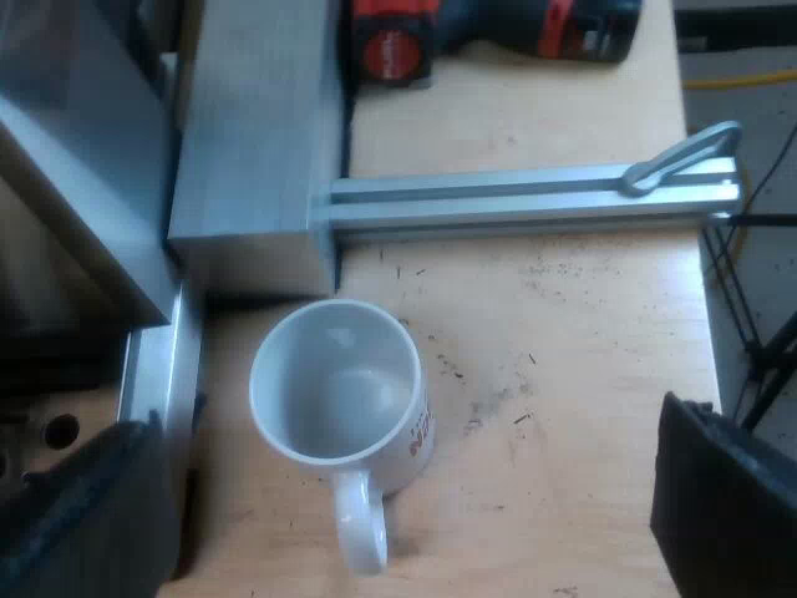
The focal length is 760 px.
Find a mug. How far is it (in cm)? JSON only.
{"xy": [336, 385], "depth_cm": 44.6}
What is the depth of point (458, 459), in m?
0.434
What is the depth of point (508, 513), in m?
0.419
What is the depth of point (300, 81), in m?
0.457
